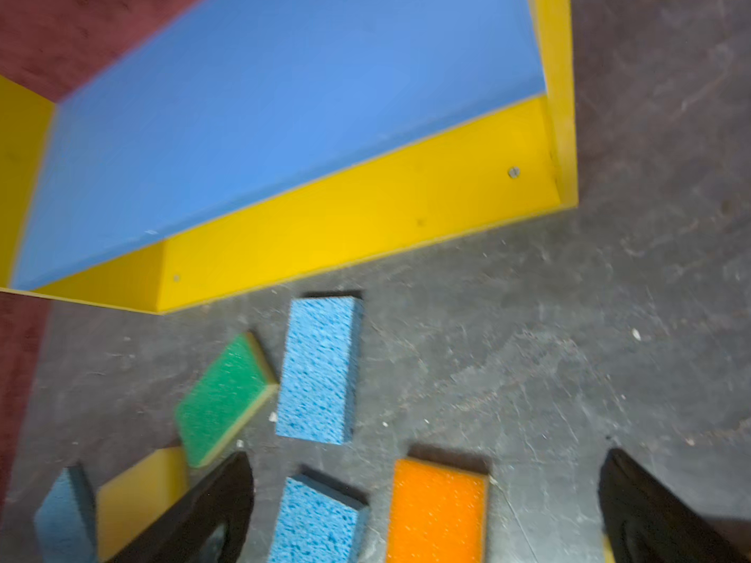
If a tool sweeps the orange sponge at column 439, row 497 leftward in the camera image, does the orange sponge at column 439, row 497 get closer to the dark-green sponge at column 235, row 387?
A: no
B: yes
B
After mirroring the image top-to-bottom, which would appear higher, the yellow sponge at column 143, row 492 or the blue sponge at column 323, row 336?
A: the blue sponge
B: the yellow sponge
B
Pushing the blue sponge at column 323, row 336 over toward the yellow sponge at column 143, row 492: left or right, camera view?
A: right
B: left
B
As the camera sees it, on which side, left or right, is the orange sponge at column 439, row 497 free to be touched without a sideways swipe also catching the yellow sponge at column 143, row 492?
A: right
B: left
A
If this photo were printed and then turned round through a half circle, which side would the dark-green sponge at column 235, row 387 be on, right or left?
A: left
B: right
B
